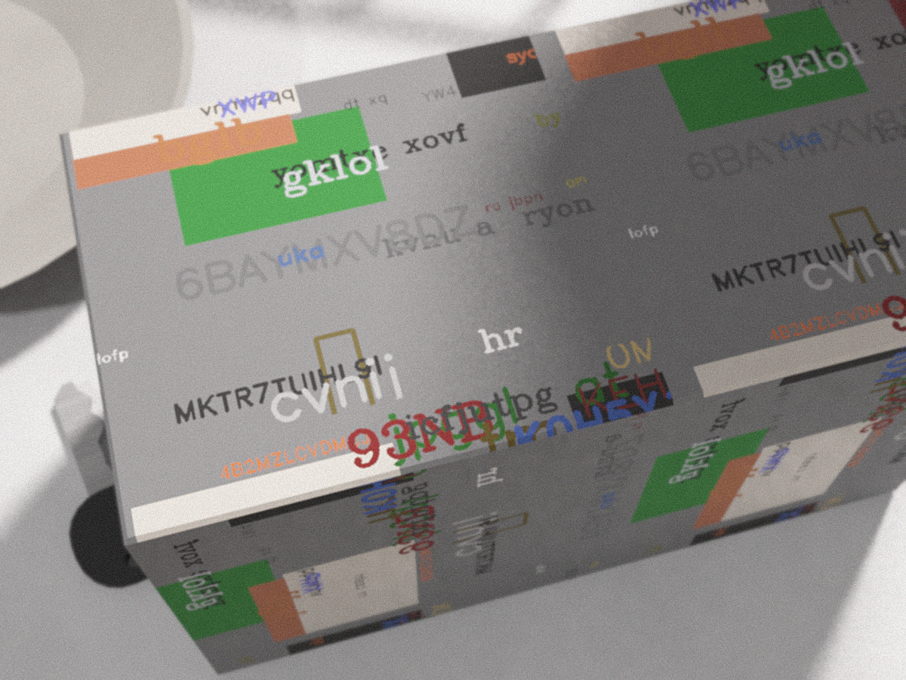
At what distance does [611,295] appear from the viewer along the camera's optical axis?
209mm

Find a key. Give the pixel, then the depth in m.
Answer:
[100,506], 0.282 m

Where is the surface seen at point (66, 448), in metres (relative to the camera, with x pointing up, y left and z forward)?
(-0.026, 0.092, 0.292)

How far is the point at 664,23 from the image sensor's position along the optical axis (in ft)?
0.777

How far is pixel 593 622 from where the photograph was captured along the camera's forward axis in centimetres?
27.4

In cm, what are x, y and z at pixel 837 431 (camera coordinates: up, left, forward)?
(-1.8, -7.4, 23.6)

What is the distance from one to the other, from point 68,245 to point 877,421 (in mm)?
186

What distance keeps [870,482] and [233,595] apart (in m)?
0.144

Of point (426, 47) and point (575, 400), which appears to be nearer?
point (575, 400)

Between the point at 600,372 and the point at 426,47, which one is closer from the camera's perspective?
the point at 600,372

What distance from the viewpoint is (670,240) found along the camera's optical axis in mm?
214

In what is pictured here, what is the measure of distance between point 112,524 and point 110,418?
90 mm

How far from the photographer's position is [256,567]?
0.213 metres

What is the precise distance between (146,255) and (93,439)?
9.3 cm

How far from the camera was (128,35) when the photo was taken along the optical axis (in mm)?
335

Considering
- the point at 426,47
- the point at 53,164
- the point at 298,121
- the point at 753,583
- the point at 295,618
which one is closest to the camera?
the point at 298,121

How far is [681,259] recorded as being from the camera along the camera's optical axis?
0.696 feet

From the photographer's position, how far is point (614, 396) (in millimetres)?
200
